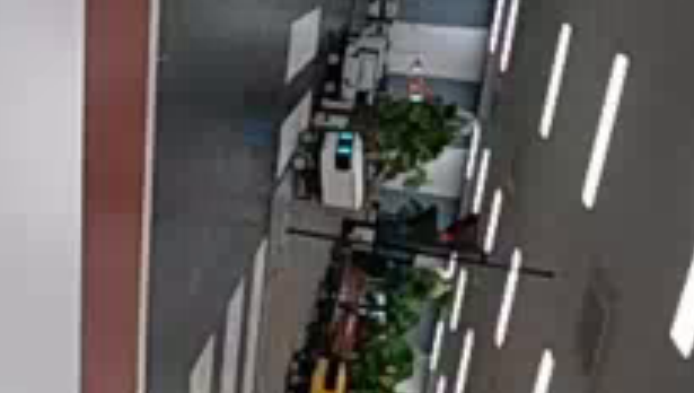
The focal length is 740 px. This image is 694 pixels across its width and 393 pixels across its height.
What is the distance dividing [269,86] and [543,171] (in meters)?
3.89

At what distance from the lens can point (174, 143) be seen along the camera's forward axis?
3705 millimetres

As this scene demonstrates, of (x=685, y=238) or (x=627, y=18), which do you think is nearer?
(x=685, y=238)

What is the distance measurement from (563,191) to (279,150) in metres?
2.80

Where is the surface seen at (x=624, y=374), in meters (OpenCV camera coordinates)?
(1.755, 1.154, 5.202)

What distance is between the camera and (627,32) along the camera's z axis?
632.6cm

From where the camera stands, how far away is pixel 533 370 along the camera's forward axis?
7.74 m

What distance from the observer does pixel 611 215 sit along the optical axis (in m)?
6.06

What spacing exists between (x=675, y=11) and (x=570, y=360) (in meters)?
2.88

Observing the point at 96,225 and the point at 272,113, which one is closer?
the point at 96,225

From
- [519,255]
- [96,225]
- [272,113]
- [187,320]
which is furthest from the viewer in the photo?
[519,255]

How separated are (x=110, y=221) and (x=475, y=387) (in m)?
8.55

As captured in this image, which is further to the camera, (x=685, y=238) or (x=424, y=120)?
(x=424, y=120)

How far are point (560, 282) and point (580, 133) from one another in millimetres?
1403

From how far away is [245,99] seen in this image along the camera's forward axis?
17.133ft

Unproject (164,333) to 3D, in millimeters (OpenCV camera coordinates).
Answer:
(-1019, 765, 3983)

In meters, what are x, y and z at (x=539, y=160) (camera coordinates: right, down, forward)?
(2.158, -0.417, 9.051)

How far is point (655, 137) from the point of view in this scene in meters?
5.32

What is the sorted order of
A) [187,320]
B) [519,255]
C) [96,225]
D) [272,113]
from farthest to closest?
[519,255] > [272,113] > [187,320] > [96,225]

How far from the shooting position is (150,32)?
3.11 meters

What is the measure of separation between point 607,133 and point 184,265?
382.2cm

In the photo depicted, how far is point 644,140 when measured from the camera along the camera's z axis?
550.1cm

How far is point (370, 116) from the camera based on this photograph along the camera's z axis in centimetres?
963.1
